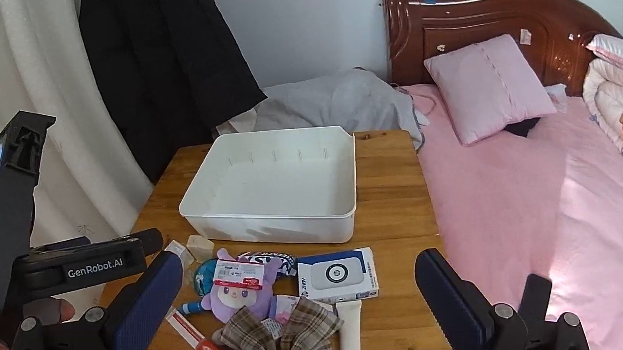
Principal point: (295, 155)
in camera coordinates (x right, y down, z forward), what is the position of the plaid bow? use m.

-0.023, 0.224, 0.316

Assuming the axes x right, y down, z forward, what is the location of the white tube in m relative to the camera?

0.066, 0.226, 0.326

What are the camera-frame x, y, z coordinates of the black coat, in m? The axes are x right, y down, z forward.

-0.360, -0.339, 0.601

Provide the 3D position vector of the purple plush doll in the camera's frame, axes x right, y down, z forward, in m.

-0.090, 0.173, 0.356

